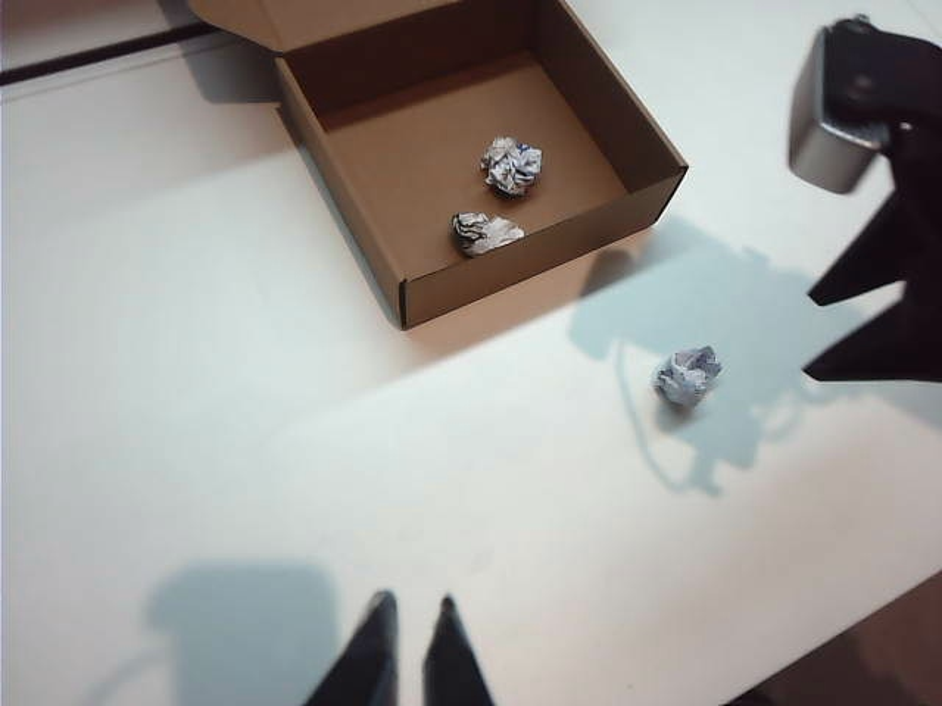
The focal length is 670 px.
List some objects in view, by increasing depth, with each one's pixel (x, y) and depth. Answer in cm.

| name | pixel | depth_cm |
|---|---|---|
| crumpled paper ball | [688, 375] | 42.1 |
| crumpled paper ball | [477, 234] | 43.9 |
| crumpled paper ball | [511, 165] | 46.9 |
| brown cardboard box | [398, 103] | 50.6 |

